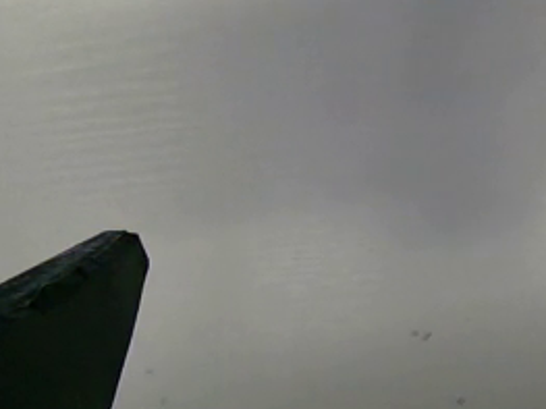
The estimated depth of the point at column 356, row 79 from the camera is 321 mm.
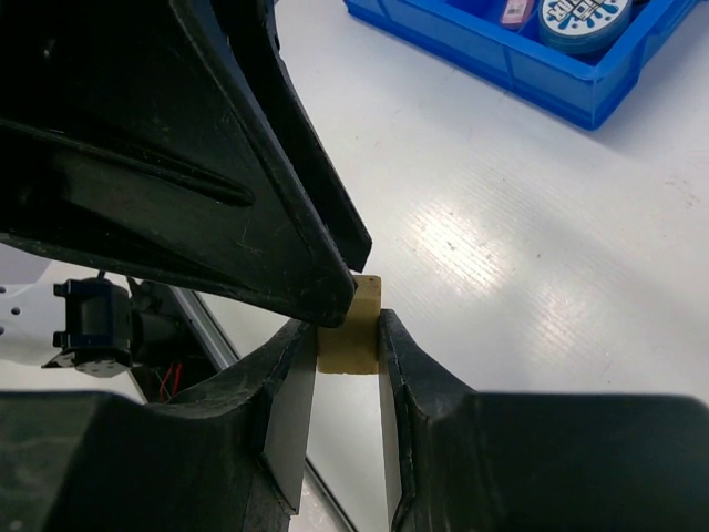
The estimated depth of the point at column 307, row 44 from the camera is 551 mm.
